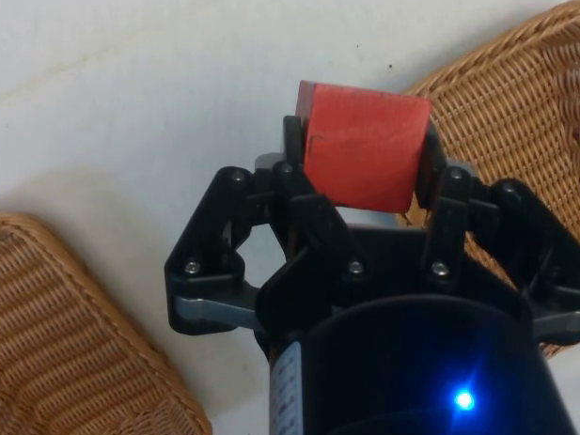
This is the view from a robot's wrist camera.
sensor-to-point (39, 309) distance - 511 mm
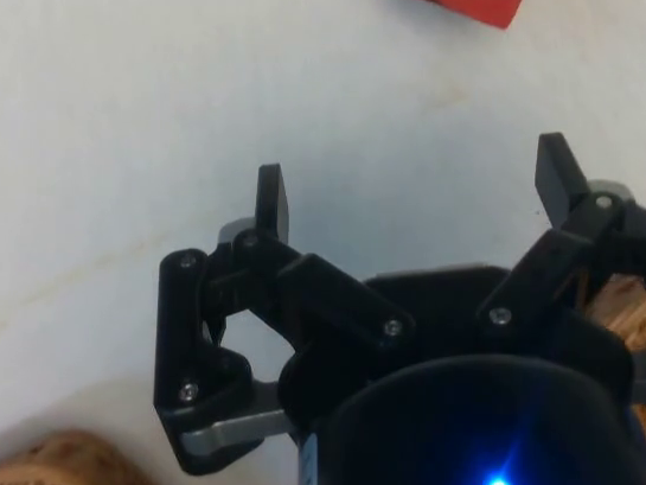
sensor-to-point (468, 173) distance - 350 mm
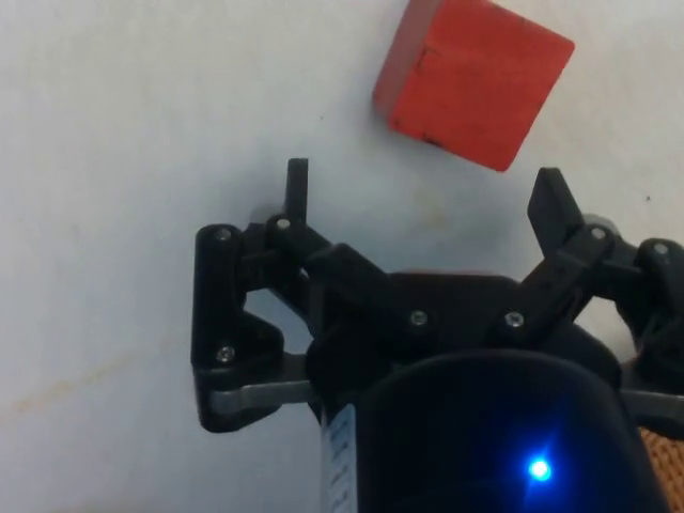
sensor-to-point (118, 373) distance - 319 mm
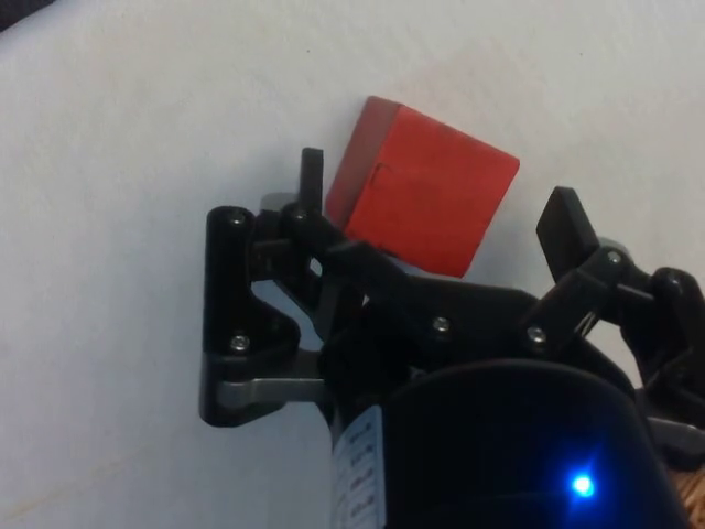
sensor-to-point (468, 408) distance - 119 mm
